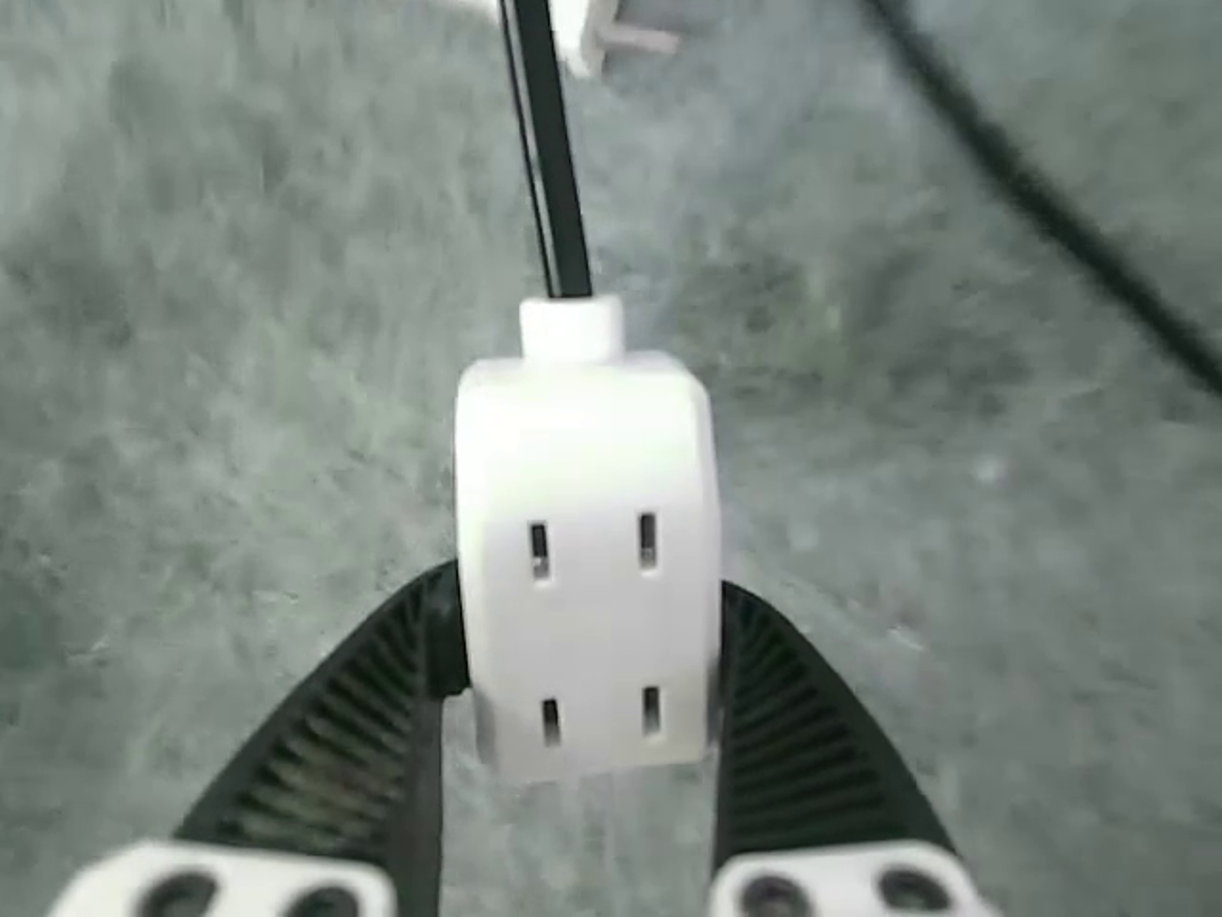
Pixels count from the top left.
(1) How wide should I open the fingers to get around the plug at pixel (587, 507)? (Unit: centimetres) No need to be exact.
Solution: Approximately 3 centimetres.
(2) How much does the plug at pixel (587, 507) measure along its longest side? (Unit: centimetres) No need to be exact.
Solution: Estimated 6 centimetres.
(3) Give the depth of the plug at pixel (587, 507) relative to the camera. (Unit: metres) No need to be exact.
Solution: About 0.11 metres.
